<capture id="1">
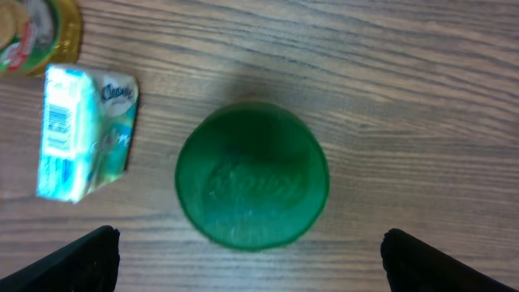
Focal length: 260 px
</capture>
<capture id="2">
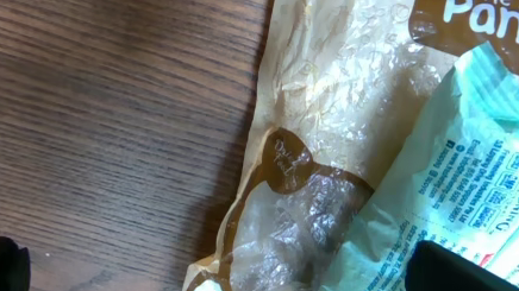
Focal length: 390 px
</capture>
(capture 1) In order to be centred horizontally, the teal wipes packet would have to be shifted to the right.
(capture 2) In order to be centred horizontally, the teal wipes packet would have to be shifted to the left.
